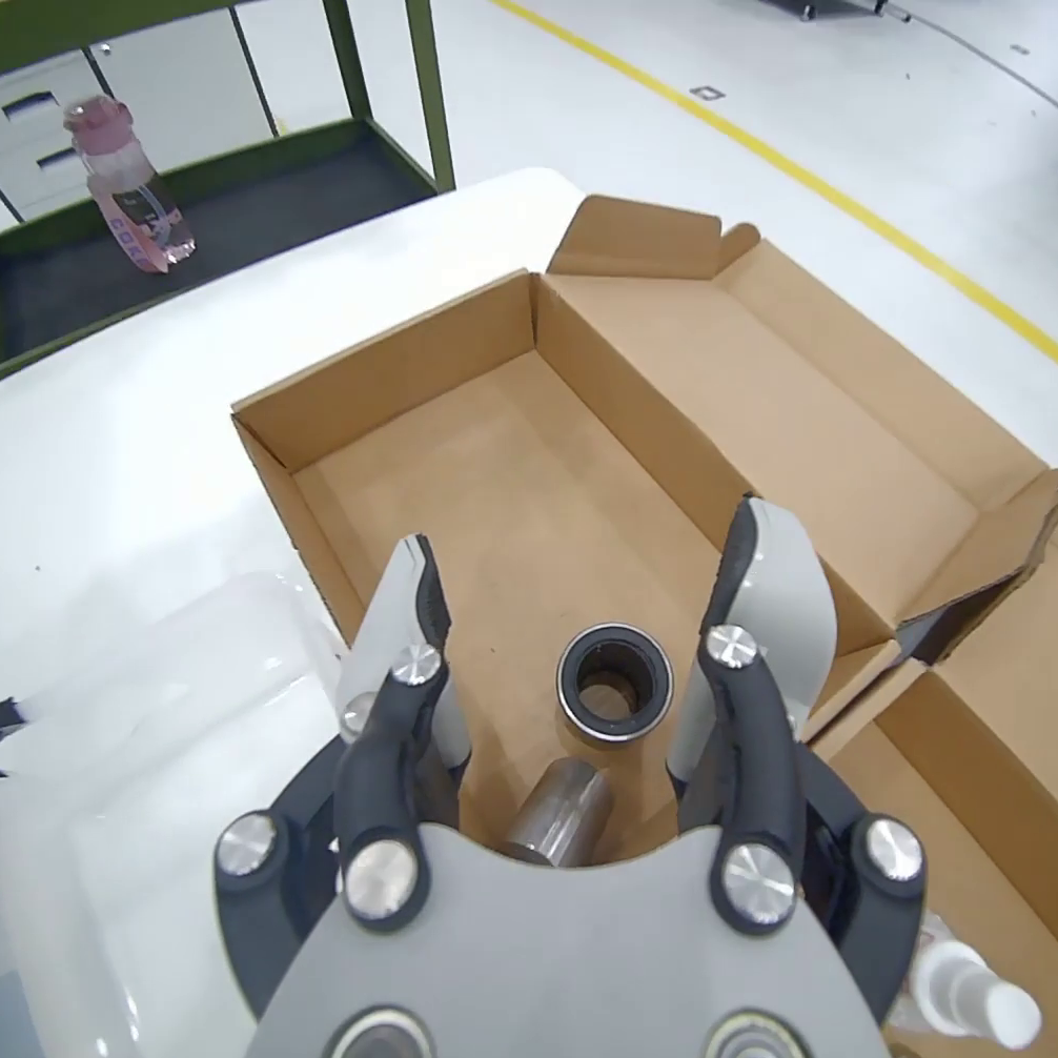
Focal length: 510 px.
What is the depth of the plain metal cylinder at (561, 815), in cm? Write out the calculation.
Real size ≈ 3.8 cm
Endpoints: (526, 798), (601, 835)
Size in pixels = √((601 − 526)² + (835 − 798)²) = 84 px
Depth = focal length × real size / size in pixels = 510 × 3.8 / 84 = 23.1 cm
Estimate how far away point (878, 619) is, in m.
0.237
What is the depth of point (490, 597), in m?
0.304
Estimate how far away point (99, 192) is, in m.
0.617
